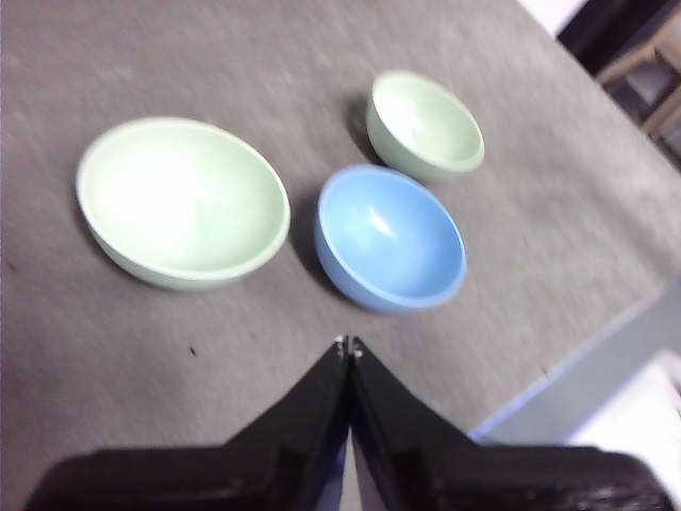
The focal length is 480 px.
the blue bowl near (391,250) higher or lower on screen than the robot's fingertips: Higher
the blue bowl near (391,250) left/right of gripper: Right
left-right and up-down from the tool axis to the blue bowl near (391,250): 1.5 in right; 3.1 in down
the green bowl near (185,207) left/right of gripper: Left
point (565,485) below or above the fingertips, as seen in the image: Below
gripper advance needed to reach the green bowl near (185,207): 9.9 in
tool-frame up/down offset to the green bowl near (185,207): 1.0 in down
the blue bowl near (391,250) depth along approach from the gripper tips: 12.0 in
